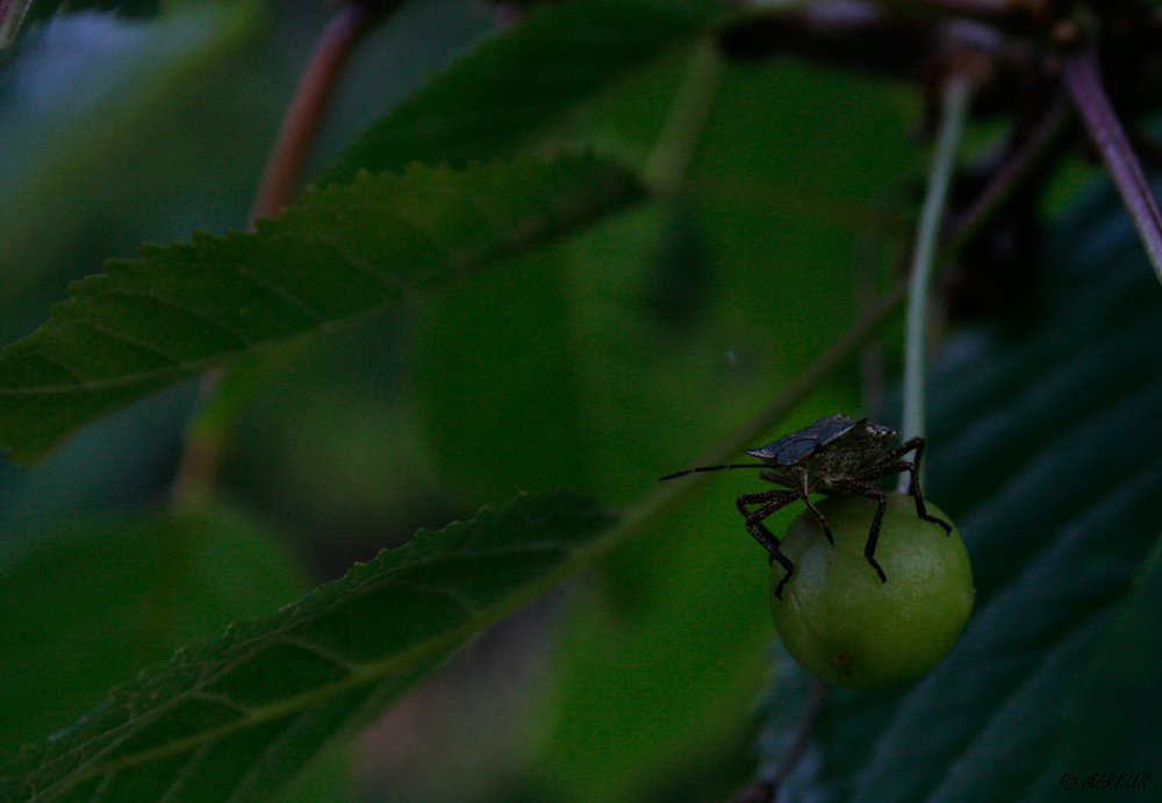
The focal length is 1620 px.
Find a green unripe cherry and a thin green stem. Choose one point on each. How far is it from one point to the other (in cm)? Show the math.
Green unripe cherry: pixel (870, 607), depth ≈ 12.1 cm
Thin green stem: pixel (927, 256), depth ≈ 15.1 cm
Gap across the image ≈ 3.1 cm
Depth gap = 15.1 - 12.1 = 3.0 cm
Total distance = √(gap across the image² + depth gap²) = √(3.1² + 3.0²) = 4.3 cm
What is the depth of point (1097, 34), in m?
0.17
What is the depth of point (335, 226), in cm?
15.0
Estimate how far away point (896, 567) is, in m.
0.12
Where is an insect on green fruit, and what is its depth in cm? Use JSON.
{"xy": [826, 473], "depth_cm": 12.8}
